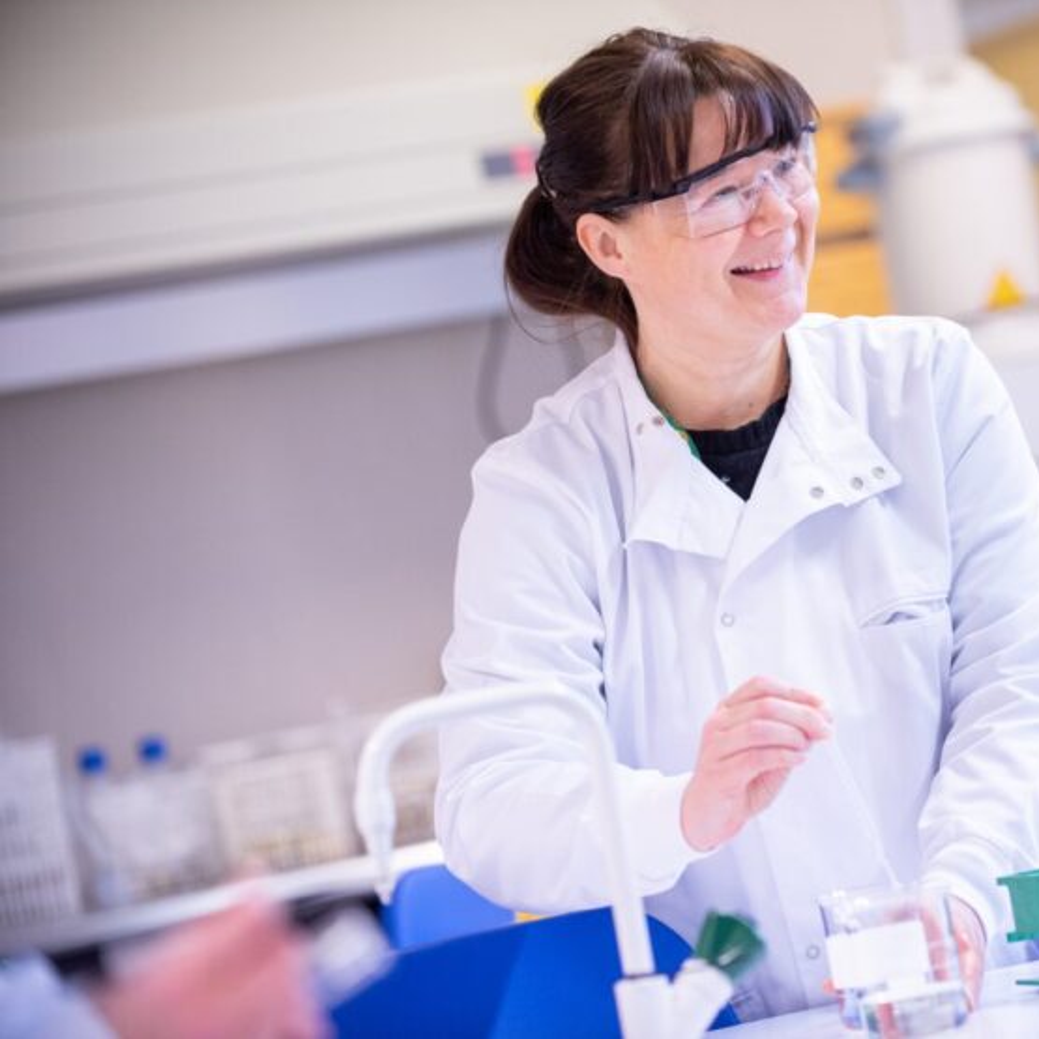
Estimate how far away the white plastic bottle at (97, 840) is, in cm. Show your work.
Endpoints: (84, 744), (110, 908)
Actual span ≈ 18.6 cm
Span in the image = √((110 - 84)² + (908 - 744)²) = 166 px
Focal length ≈ 3800 px
Depth = focal length × actual span / span in the image = 3800 × 18.6 / 166 = 425.8 cm
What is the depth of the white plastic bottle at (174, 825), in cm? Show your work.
Endpoints: (157, 733), (185, 892)
Actual span ≈ 17.9 cm
Span in the image = √((185 - 157)² + (892 - 733)²) = 161 px
Depth = focal length × actual span / span in the image = 3800 × 17.9 / 161 = 422.5 cm
